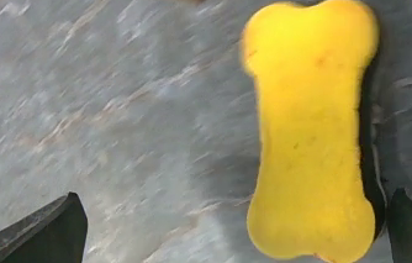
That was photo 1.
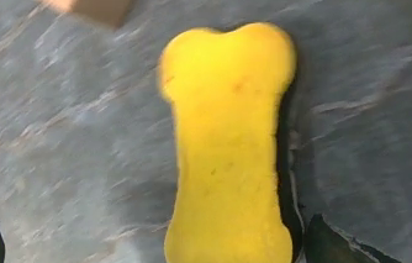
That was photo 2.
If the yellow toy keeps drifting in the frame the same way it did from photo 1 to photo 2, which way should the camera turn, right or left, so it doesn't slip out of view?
Left
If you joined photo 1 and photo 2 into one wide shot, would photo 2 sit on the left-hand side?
No
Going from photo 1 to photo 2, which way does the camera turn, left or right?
Right
